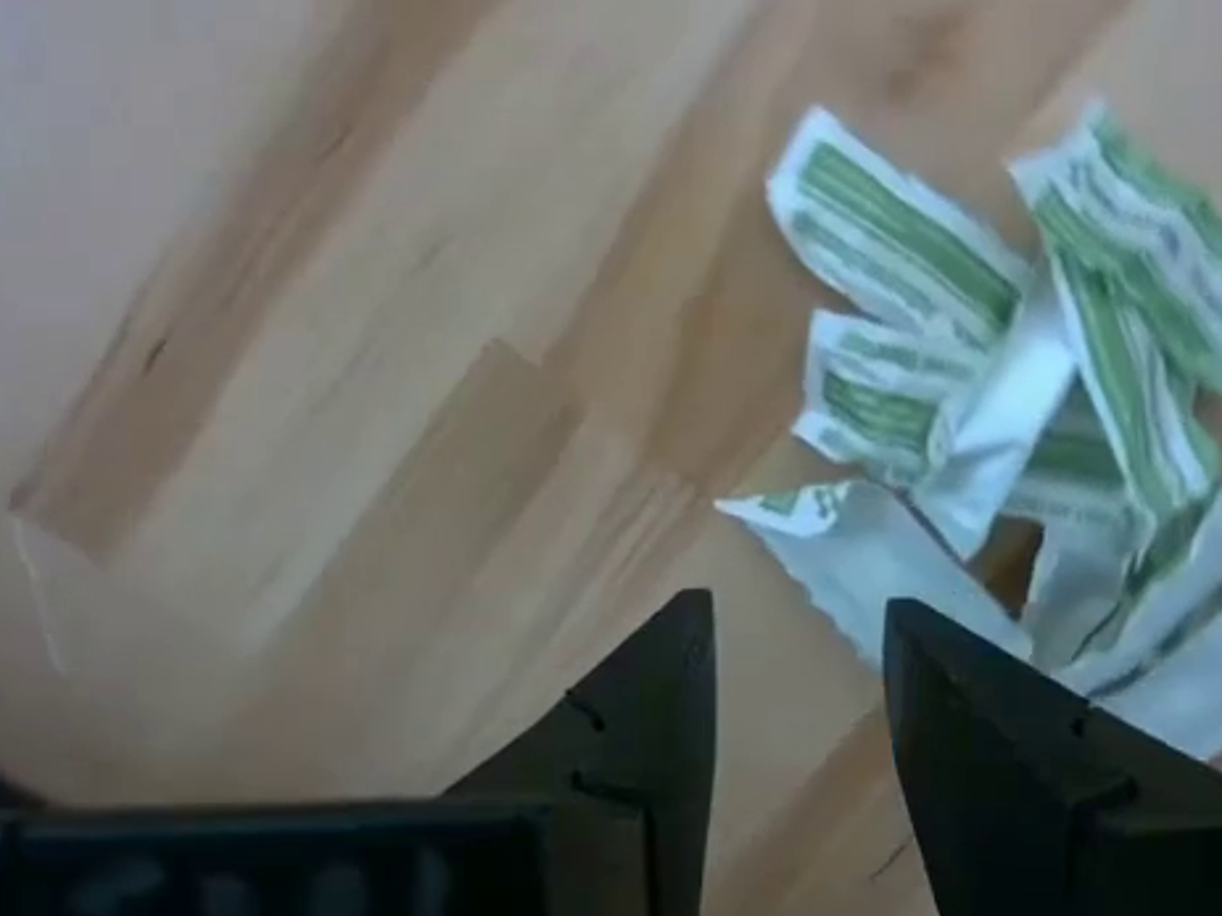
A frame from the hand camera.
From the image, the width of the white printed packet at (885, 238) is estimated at 1.9cm.
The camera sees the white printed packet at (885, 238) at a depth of 12.4cm.
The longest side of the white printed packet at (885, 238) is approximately 4.1cm.
